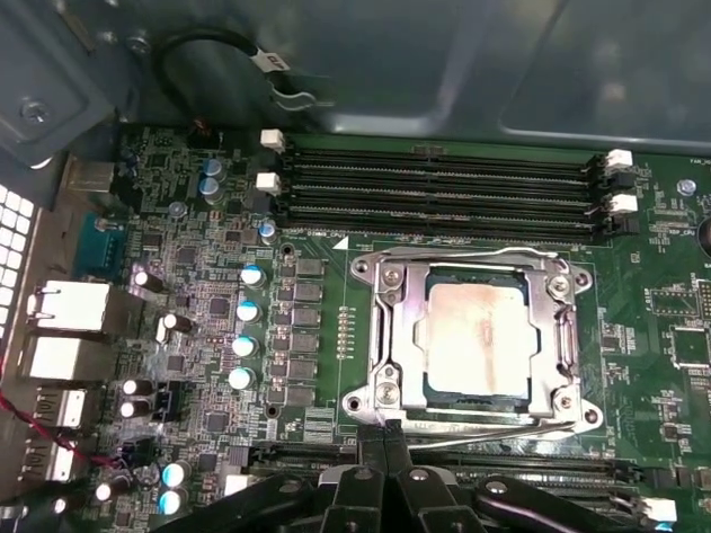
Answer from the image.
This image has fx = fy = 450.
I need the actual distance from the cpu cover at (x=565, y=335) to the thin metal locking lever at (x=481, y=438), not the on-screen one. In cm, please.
5.3 cm.
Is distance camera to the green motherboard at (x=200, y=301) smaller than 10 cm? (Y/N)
N.
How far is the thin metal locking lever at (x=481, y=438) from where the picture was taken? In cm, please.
17.1 cm.
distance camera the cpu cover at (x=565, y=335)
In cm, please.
17.8 cm.
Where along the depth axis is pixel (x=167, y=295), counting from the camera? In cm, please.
18.5 cm.
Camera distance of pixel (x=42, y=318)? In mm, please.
152 mm.
